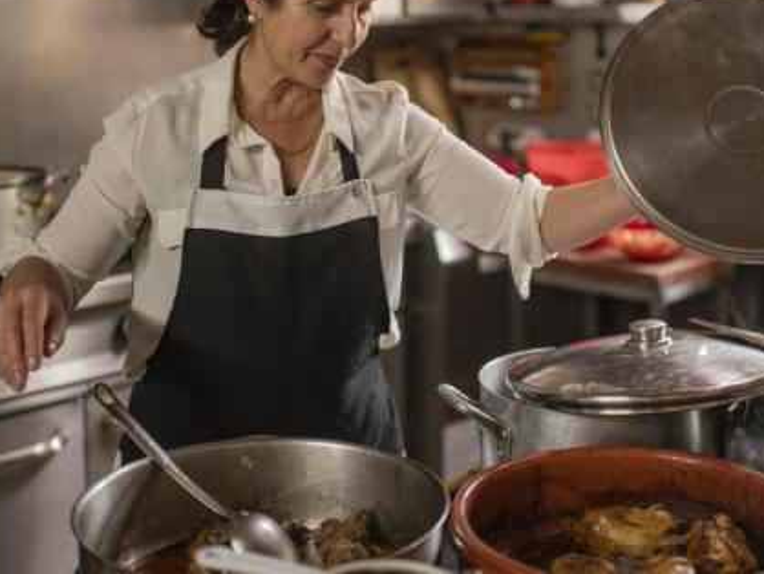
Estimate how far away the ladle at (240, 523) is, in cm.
136.2
